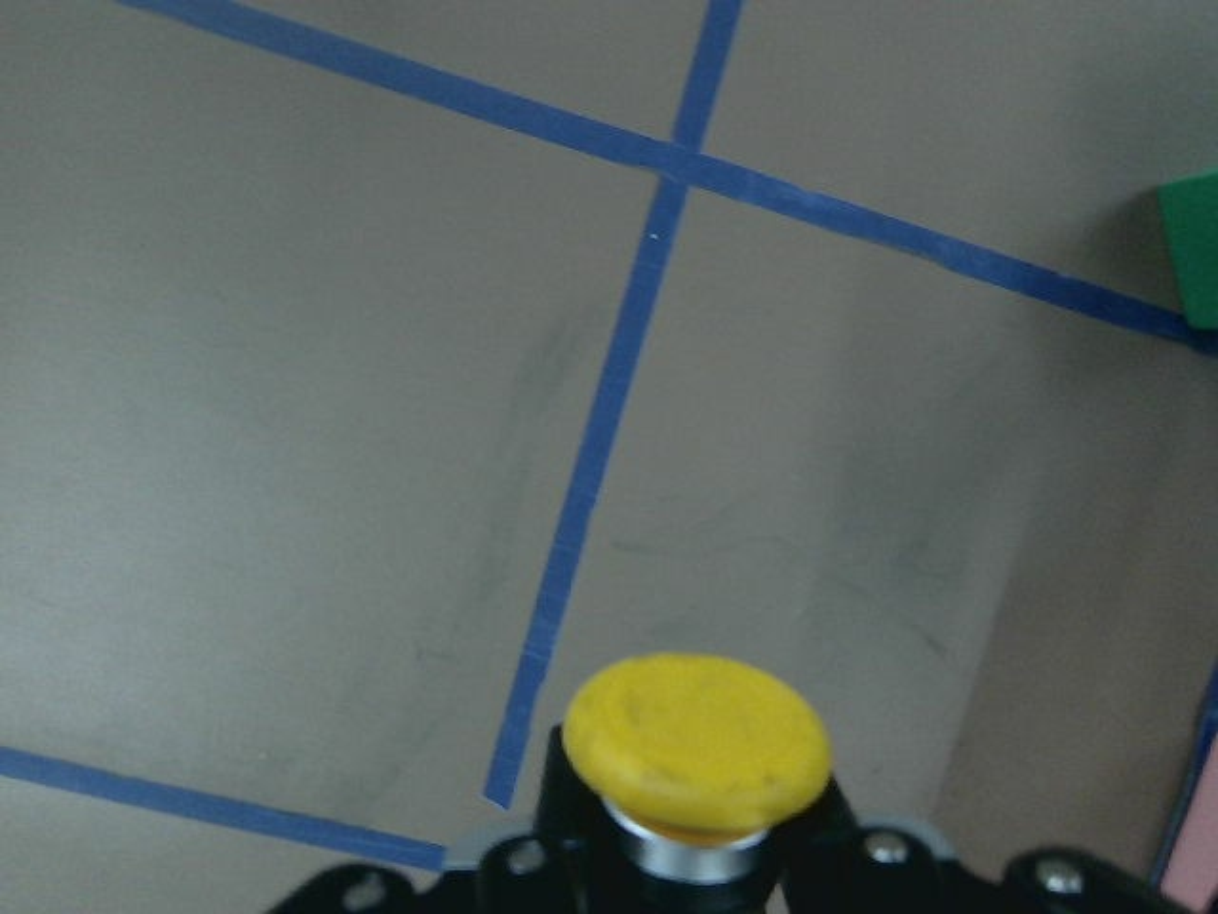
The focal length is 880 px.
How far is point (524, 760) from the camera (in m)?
0.293
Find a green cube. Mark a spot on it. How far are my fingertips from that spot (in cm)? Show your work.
Where the fingertips would meet: pixel (678, 778), depth: about 16.0 cm
Green cube: pixel (1186, 200), depth: about 27.1 cm
Forward = object depth - fingertip depth = 27.1 - 16.0 = 11.1 cm
Right of the fingertips: about 16.5 cm
Down from the fingertips: about -13.8 cm
Total distance = sqrt(forward^2 + right^2 + down^2) = sqrt(11.1^2 + 16.5^2 + (-13.8)^2) = 24.2 cm
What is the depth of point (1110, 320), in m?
0.285
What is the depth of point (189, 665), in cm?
27.8
